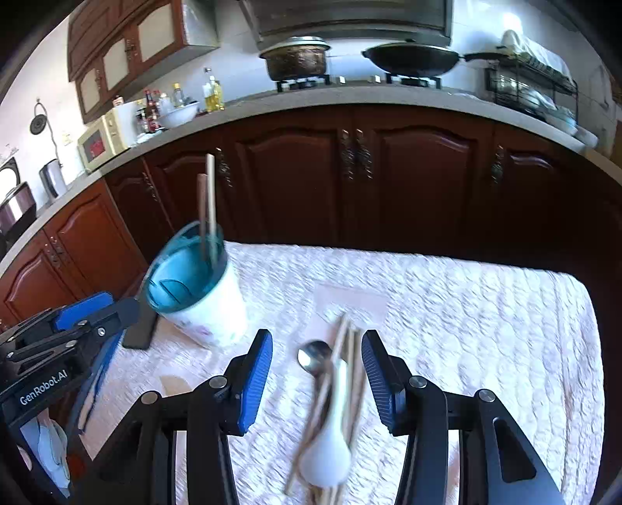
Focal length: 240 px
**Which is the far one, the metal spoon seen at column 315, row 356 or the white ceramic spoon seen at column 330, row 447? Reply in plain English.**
Between the metal spoon seen at column 315, row 356 and the white ceramic spoon seen at column 330, row 447, the greater distance from the camera belongs to the metal spoon.

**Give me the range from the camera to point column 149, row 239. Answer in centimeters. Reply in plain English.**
Measured from the camera, point column 149, row 239 is 102.1 centimeters away.

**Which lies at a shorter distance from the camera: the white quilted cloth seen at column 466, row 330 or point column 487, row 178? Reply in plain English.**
Between the white quilted cloth seen at column 466, row 330 and point column 487, row 178, the one that comes first in depth is the white quilted cloth seen at column 466, row 330.

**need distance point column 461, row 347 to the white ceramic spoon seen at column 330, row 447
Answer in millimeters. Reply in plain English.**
The actual distance between point column 461, row 347 and the white ceramic spoon seen at column 330, row 447 is close to 198 millimeters.

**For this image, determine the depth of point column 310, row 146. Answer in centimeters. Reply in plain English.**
Point column 310, row 146 appears at a camera distance of 60.2 centimeters.

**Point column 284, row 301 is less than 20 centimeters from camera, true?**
no

